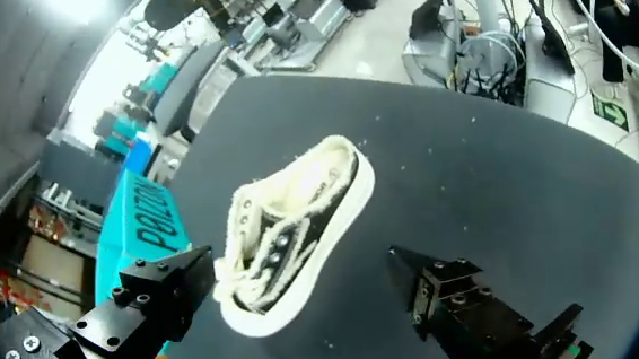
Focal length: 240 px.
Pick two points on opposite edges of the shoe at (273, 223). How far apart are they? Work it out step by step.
True size ≈ 12.1 cm
Endpoints: (232, 199), (328, 257)
Size in the image = √((328 − 232)² + (257 − 199)²) = 112 px
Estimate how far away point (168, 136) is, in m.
1.17
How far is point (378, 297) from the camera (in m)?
0.20
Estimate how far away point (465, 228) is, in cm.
17.6
